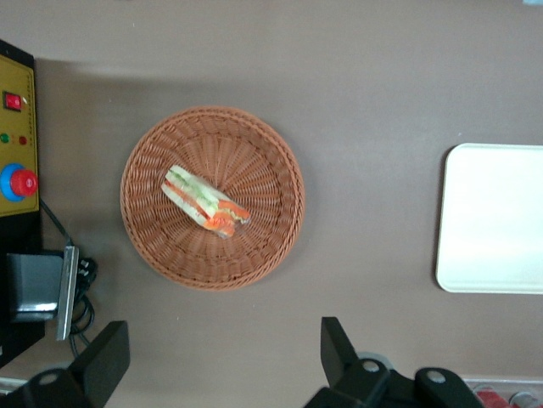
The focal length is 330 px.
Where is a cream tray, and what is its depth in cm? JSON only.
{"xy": [492, 220], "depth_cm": 58.3}
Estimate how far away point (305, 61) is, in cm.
55.1
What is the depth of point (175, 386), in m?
0.613
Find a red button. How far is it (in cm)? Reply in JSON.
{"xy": [16, 184], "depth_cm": 48.5}
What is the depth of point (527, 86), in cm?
56.1
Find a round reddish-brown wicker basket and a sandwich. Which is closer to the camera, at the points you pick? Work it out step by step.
Round reddish-brown wicker basket: at (271, 241), depth ≈ 55.6 cm
Sandwich: at (204, 202), depth ≈ 46.1 cm
Depths: 46.1 < 55.6
Closer to the camera: sandwich
